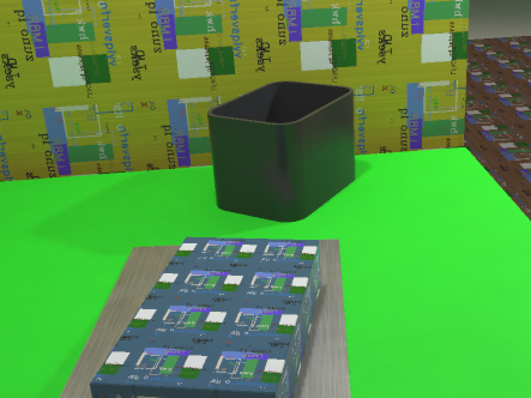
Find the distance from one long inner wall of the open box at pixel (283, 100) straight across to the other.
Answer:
0.12 m
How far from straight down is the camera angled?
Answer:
67 deg
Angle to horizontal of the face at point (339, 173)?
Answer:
90 deg
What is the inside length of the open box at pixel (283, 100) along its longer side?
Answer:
0.17 m
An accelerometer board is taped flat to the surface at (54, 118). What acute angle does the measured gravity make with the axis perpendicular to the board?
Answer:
90 deg
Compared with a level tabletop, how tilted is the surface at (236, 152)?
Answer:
90 deg
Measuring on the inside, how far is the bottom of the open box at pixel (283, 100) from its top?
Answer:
0.12 m
